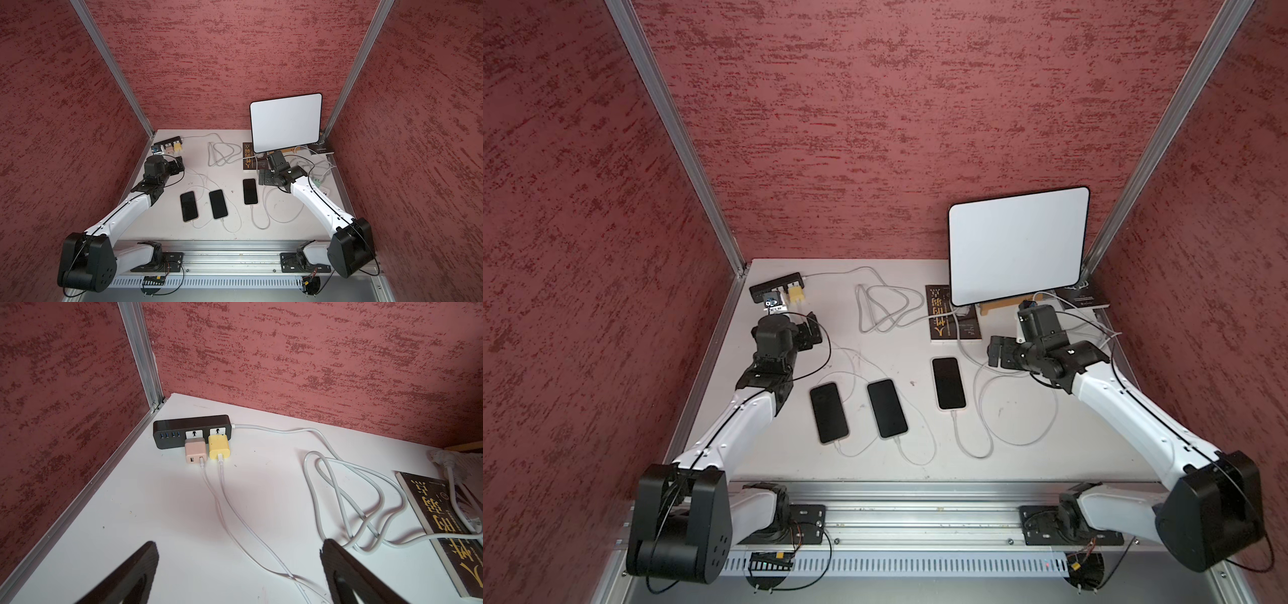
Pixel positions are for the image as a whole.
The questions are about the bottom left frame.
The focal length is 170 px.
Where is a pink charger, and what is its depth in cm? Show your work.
Location: (195, 451)
Edge pixels: (194, 435), (196, 463)
Span in pixels = √((196 − 194)² + (463 − 435)²) = 28 px
Real span ≈ 5.6 cm
Depth = focal length × real span ÷ span in pixels = 170 × 5.6 ÷ 28 = 34.0 cm
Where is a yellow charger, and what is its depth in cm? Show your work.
Location: (219, 447)
Edge pixels: (209, 447), (229, 444)
Span in pixels = √((229 − 209)² + (447 − 444)²) = 20 px
Real span ≈ 4.1 cm
Depth = focal length × real span ÷ span in pixels = 170 × 4.1 ÷ 20 = 34.8 cm
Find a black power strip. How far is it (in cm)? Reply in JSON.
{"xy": [192, 425], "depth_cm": 35.0}
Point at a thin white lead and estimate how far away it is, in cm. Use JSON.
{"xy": [221, 474], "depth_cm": 33.8}
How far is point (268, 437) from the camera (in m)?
0.423
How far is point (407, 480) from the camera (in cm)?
36.6
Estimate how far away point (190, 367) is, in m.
0.442
